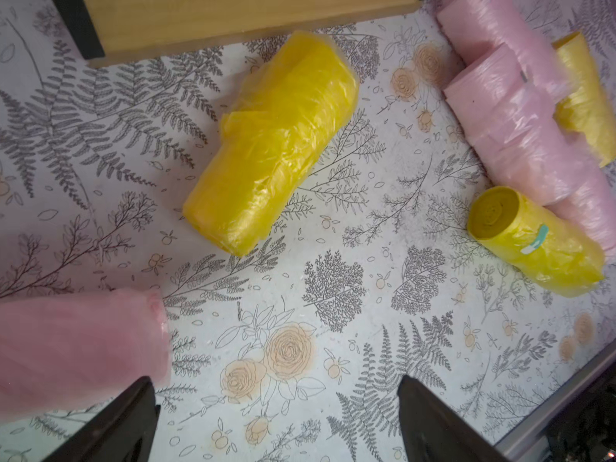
[request] Checking: how far is the spot at pixel (419, 125) from the lone pink roll near (41, 344) in centimeters? A rough figure will do. Write numbers in words.
[reply] thirty-one centimetres
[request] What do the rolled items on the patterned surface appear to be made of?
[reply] They appear to be made of thin, translucent plastic film.
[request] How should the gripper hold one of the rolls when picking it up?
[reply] Gently, around its sides
[request] which is deeper the spot at pixel (459, 265) or the lone pink roll near (41, 344)
[reply] the spot at pixel (459, 265)
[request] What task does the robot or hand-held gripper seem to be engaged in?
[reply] It seems to be picking up or sorting the coloured rolls lying on the surface.
